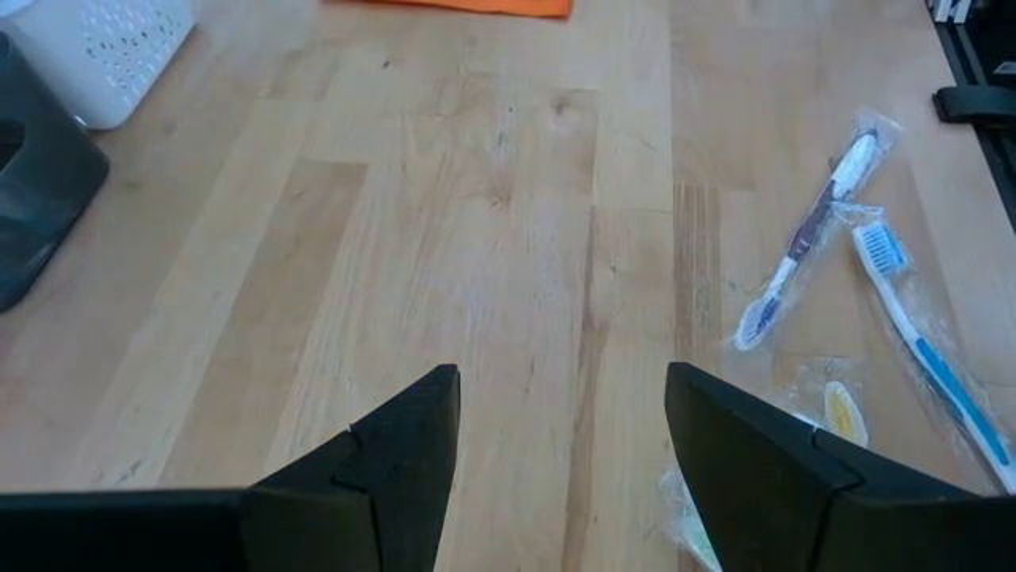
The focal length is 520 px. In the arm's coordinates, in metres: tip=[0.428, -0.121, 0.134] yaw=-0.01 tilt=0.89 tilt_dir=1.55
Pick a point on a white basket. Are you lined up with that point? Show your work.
White basket: at (97, 45)
Going straight down, the gripper lands at: (533, 493)
Error right in the image ≈ -0.261 m
Error up in the image ≈ 0.245 m
Image right, in the arm's axes = (cos(yaw), sin(yaw)) = (cos(-0.01), sin(-0.01)) = (1.000, -0.010)
Image up, in the arm's axes = (-sin(yaw), cos(yaw)) = (0.010, 1.000)
Move = error right × image right + error up × image up = -0.261 × (1.000, -0.010) + 0.245 × (0.010, 1.000) = (-0.259, 0.248) m
New position = tip + move = (0.428, -0.121) + (-0.259, 0.248) = (0.169, 0.127) m
Distance to move = √((-0.259)² + 0.248²) = 0.359 m
Lined up (within 0.02 m)? 0.359 ≥ 0.02, so no
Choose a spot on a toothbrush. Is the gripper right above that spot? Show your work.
Toothbrush: at (854, 164)
Going straight down, the gripper lands at: (533, 493)
Error right in the image ≈ 0.191 m
Error up in the image ≈ 0.179 m
Image right, in the arm's axes = (cos(yaw), sin(yaw)) = (cos(-0.01), sin(-0.01)) = (1.000, -0.010)
Image up, in the arm's axes = (-sin(yaw), cos(yaw)) = (0.010, 1.000)
Move = error right × image right + error up × image up = 0.191 × (1.000, -0.010) + 0.179 × (0.010, 1.000) = (0.193, 0.177) m
New position = tip + move = (0.428, -0.121) + (0.193, 0.177) = (0.621, 0.056) m
Distance to move = √(0.193² + 0.177²) = 0.262 m
Lined up (within 0.02 m)? 0.262 ≥ 0.02, so no
